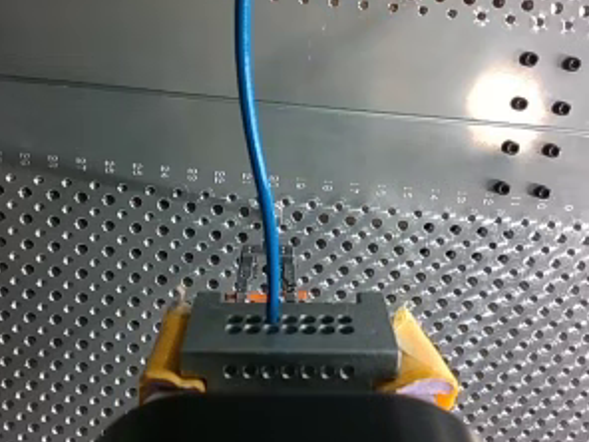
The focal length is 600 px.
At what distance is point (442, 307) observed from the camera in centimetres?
47.2

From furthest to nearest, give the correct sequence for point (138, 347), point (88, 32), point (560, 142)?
point (138, 347)
point (560, 142)
point (88, 32)

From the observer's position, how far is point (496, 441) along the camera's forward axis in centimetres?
50.7

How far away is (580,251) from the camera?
46.3cm

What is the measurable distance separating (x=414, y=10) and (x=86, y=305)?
32.2cm

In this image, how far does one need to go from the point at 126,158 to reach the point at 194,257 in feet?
0.290

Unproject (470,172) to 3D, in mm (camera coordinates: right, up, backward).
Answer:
(129, 35, -443)

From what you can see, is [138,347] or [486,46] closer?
[486,46]

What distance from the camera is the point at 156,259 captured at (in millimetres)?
453

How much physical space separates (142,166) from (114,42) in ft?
0.280

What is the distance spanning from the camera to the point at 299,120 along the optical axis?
42.9 cm

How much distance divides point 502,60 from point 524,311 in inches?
7.59

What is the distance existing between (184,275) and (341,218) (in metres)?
0.128

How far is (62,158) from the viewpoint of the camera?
16.94 inches

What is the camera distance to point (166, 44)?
41.2 centimetres

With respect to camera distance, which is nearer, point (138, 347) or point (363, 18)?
point (363, 18)

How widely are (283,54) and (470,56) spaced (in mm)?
129

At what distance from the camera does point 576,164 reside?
444 mm

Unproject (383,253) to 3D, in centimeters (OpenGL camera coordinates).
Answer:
(6.8, -2.5, -45.8)

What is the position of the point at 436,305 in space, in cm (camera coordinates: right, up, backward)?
(11.2, -6.7, -47.4)

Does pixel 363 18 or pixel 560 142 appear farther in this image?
pixel 560 142

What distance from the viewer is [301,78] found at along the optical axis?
0.421 meters

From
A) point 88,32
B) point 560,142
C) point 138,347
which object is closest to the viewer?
point 88,32
